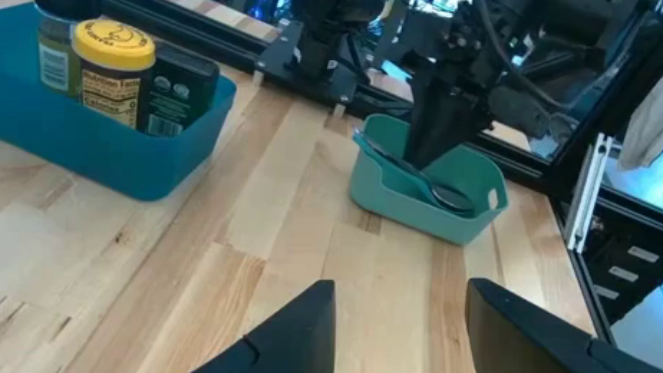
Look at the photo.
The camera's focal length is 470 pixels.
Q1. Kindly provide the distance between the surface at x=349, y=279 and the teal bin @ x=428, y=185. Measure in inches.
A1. approx. 5.6 in

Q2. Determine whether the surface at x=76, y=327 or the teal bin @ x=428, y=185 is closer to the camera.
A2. the surface at x=76, y=327

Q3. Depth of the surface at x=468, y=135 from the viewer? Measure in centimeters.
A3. approx. 42.6 cm

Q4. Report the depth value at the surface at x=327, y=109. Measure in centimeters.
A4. approx. 59.9 cm

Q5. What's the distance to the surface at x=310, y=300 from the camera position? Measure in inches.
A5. approx. 3.6 in

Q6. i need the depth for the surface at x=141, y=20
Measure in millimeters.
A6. approx. 605 mm

